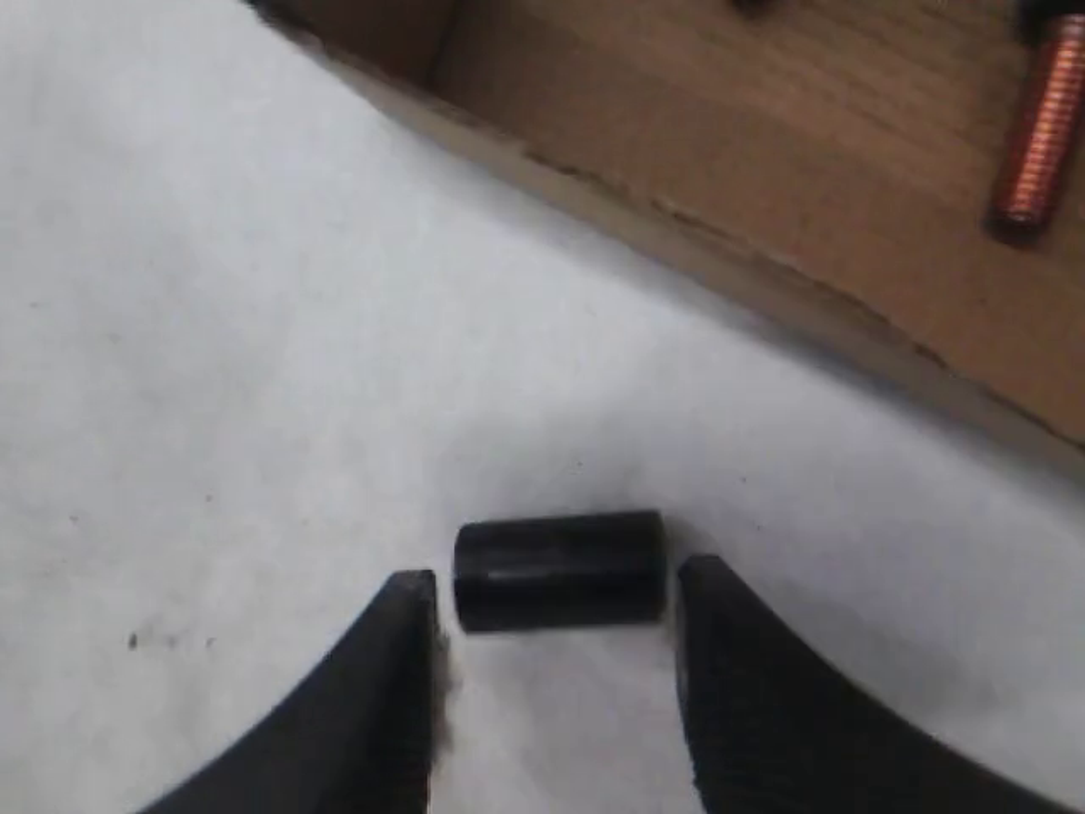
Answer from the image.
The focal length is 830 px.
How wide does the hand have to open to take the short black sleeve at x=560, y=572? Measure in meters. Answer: Just about 0.017 m.
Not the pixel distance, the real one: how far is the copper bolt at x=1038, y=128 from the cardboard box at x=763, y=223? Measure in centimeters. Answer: Around 4.2 cm.
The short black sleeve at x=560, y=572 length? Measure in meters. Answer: Best guess, 0.033 m.
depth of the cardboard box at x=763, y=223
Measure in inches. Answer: About 5.3 in.
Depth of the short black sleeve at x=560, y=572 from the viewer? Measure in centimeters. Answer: Close to 12.6 cm.
